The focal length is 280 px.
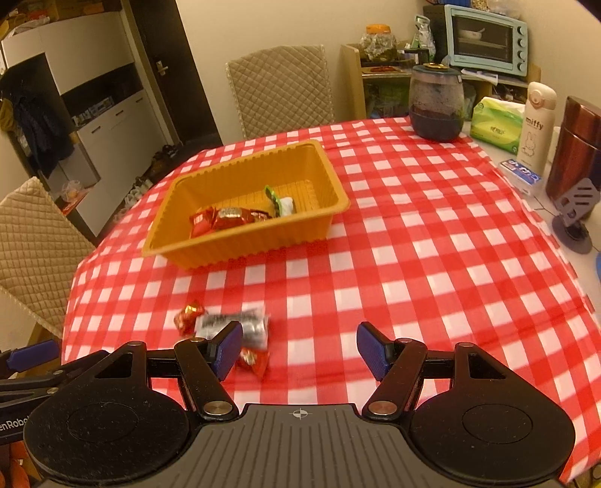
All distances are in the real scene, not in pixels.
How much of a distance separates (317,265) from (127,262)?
1.097ft

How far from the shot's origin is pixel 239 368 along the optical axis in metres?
0.27

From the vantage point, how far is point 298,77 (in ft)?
3.38

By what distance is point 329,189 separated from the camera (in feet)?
1.21

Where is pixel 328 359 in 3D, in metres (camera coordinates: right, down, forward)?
(0.028, 0.098, 0.264)

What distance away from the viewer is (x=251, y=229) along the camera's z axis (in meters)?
0.32

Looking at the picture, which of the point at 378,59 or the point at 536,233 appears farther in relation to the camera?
the point at 378,59

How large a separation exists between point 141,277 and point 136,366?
392 millimetres

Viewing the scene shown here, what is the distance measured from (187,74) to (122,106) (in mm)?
841

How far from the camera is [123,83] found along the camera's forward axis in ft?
6.89

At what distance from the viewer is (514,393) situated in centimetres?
5.2

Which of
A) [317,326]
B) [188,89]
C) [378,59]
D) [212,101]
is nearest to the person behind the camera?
[317,326]

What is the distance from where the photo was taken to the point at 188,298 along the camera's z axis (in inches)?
13.93

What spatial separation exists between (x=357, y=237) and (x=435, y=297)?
13.3cm

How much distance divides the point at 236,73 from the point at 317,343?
1.18 meters

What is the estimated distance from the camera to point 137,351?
0.255 ft

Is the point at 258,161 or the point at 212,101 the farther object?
the point at 212,101

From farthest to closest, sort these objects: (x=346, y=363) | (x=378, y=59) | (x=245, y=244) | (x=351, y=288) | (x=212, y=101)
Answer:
(x=212, y=101)
(x=378, y=59)
(x=245, y=244)
(x=351, y=288)
(x=346, y=363)

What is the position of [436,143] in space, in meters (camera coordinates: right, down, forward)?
(0.293, -0.249, 0.515)

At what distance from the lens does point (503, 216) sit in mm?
340

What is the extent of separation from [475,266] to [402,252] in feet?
0.32

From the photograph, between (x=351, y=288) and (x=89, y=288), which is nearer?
(x=351, y=288)

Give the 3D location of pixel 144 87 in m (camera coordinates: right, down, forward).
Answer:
(-1.747, -1.928, 2.348)
